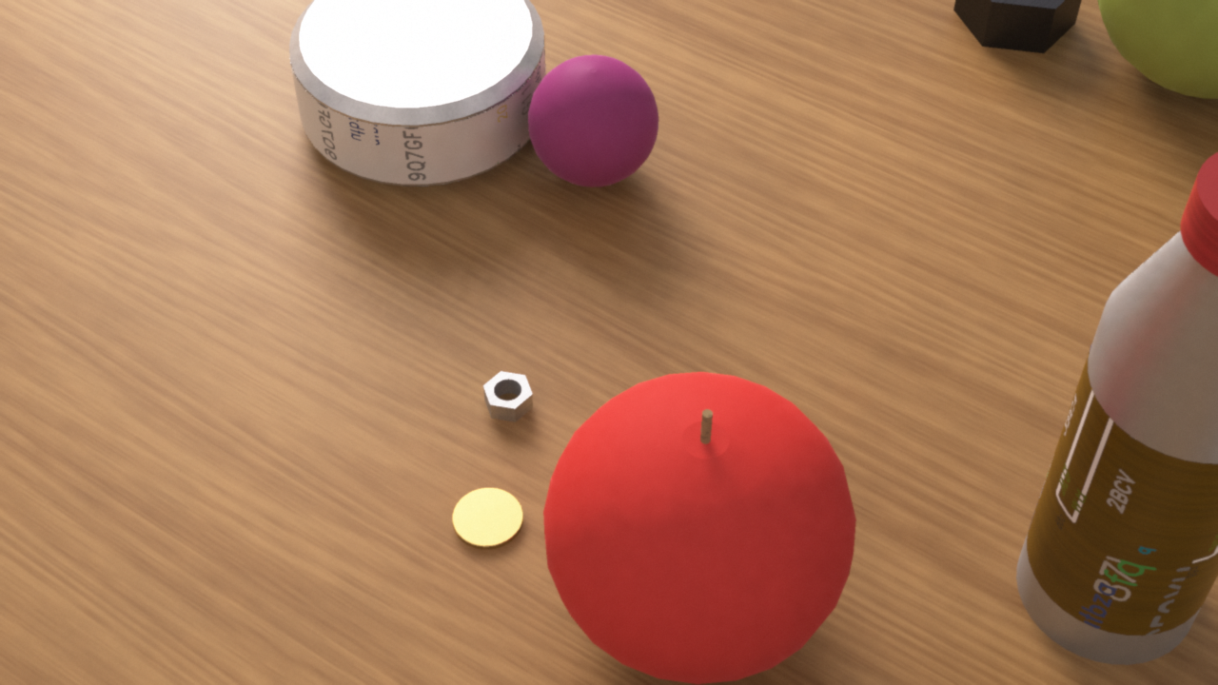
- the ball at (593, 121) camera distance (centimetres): 52.7
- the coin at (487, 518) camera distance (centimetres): 46.9
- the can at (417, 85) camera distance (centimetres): 53.9
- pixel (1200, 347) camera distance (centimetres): 35.7
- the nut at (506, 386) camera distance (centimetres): 49.9
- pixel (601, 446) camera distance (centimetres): 40.6
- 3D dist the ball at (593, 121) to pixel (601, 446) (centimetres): 15.4
